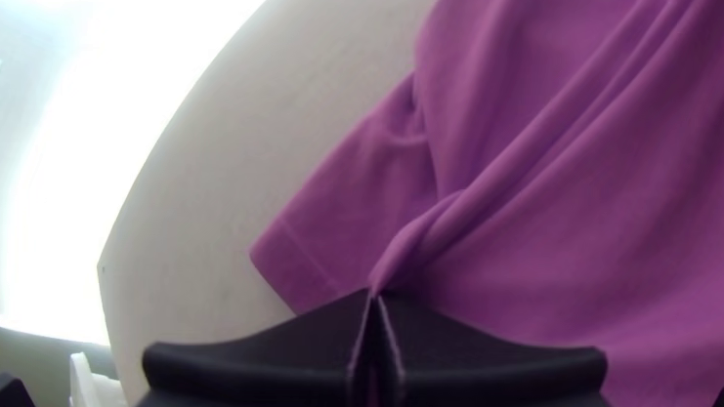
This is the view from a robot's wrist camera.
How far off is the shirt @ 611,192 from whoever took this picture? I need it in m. 0.088
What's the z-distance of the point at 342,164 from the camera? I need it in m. 0.137
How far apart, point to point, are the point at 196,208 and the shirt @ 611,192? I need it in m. 0.222
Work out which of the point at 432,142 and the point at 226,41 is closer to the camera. point at 432,142
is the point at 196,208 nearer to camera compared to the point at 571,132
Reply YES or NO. NO
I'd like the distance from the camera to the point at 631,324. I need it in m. 0.077
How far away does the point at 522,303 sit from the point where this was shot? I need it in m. 0.096
